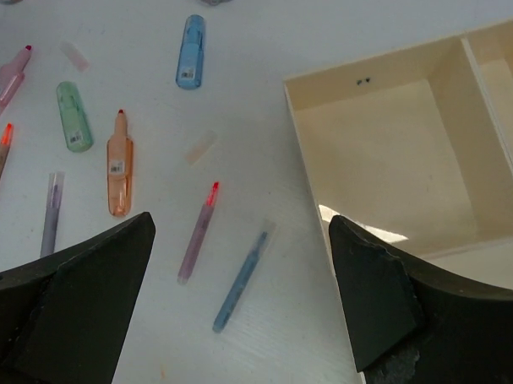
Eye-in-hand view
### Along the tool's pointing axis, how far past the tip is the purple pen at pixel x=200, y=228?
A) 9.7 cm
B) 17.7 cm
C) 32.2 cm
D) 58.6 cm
A)

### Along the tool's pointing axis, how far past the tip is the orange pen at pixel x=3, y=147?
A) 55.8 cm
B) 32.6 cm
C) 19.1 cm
C)

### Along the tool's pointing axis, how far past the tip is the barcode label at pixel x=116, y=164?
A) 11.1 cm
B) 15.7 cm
B)

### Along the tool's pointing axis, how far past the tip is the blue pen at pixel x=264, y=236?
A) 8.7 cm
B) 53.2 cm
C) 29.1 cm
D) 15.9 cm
A)

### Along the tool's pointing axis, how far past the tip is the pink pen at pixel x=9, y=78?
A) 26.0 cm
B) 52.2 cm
A)

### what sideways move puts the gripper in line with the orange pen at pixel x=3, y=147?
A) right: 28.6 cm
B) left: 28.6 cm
B)

